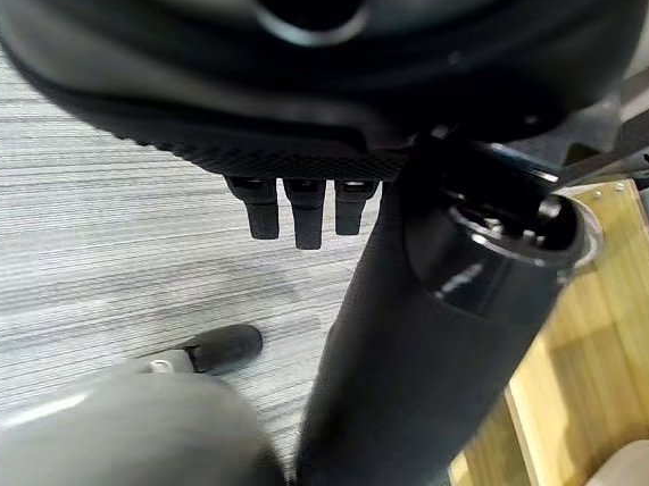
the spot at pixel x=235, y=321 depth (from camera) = 55.8 cm
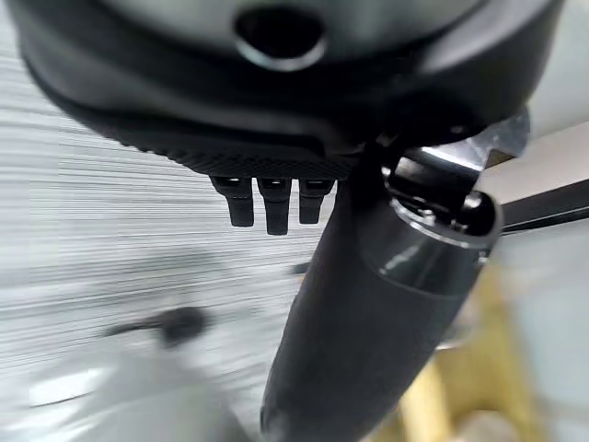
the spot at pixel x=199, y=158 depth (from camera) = 6.7 cm
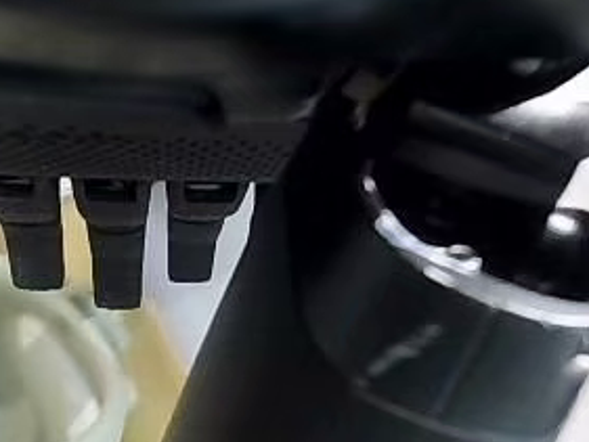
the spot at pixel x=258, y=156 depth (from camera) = 7.3 cm
